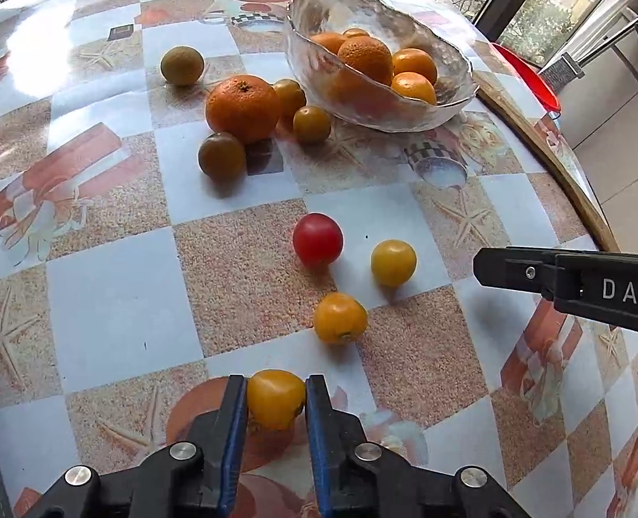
* **lens-to-spot at pixel column 261, row 282 distance (millimeters):** 152
* **depth to the spot at pixel column 489, row 491 (millimeters):** 58
* **the spot at pixel column 478, row 274 distance from viewpoint (millimeters):** 161
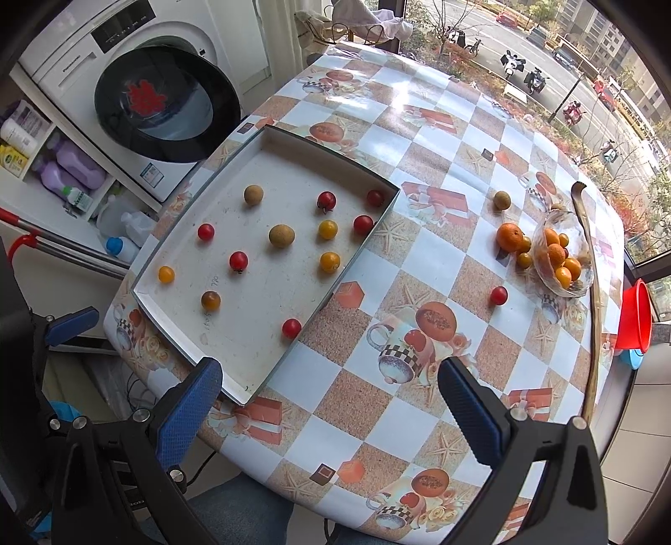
* **lens-to-spot at pixel column 381, row 388 distance (millimeters):** 262
* **depth to the spot at pixel column 370, row 258 (millimeters):** 292
* **the spot at pixel column 294, row 296 distance from viewpoint (millimeters):** 282
